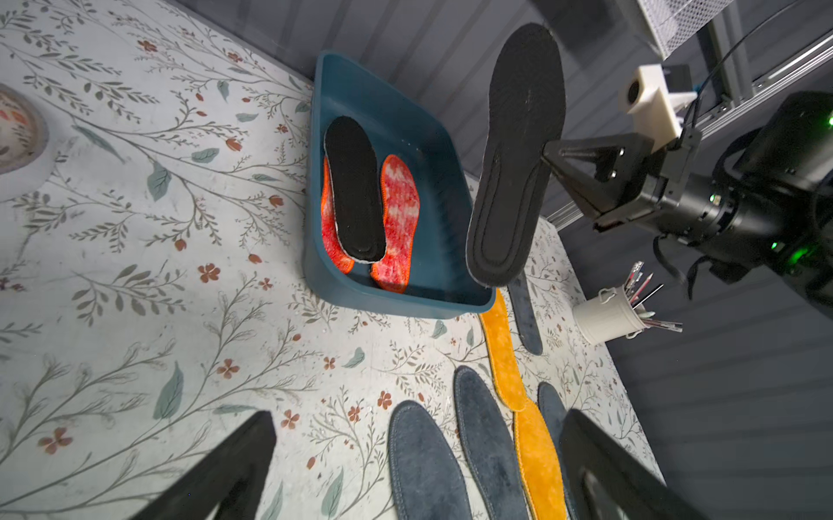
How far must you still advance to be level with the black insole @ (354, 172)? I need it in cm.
About 32.9 centimeters.

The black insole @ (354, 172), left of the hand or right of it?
Left.

